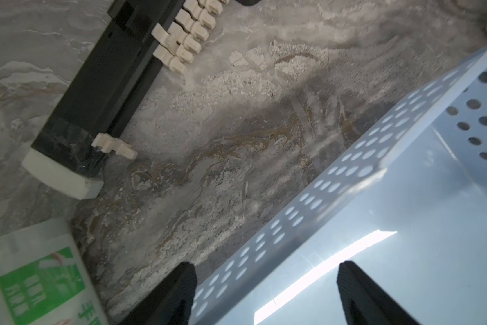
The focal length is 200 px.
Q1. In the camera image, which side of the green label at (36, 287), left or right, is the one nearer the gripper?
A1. right

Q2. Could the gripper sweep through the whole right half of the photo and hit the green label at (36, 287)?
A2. no

